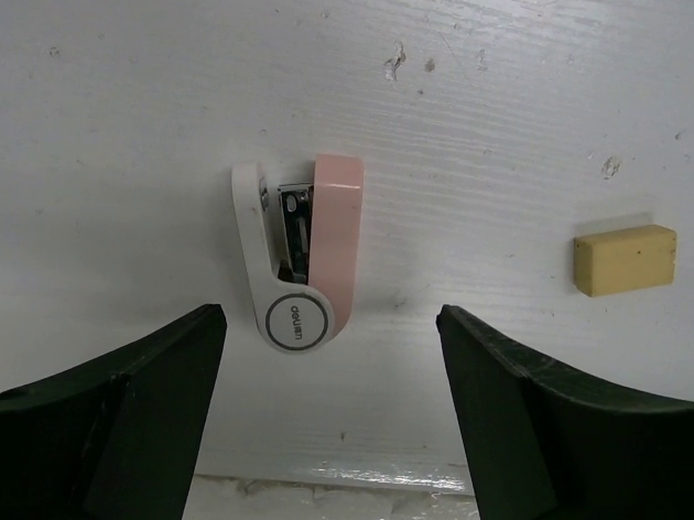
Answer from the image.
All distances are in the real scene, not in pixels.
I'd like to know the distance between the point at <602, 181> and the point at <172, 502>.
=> around 17 cm
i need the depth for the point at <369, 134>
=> around 15 cm
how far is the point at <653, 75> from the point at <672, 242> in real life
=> around 6 cm
